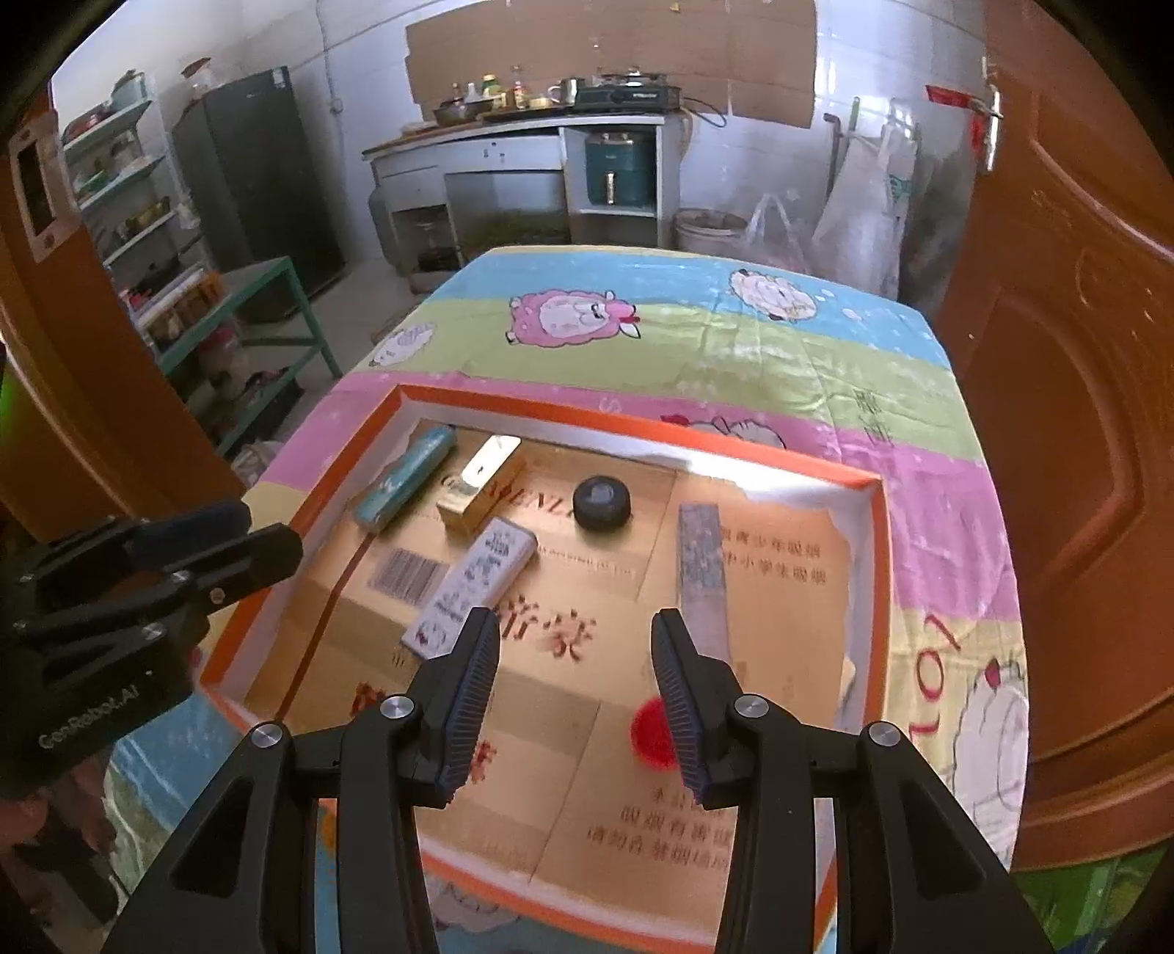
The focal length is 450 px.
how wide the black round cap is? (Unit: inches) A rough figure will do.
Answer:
1
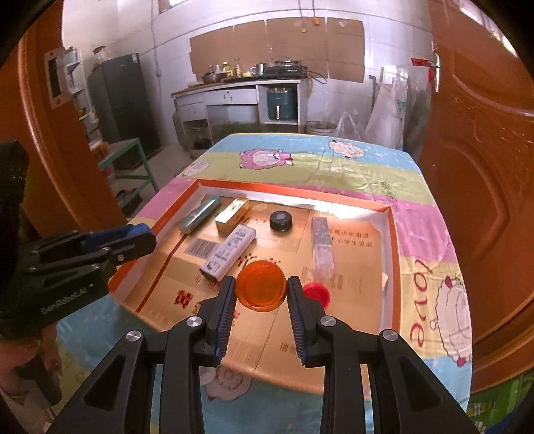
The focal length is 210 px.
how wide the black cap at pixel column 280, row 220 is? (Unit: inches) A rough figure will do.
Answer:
1
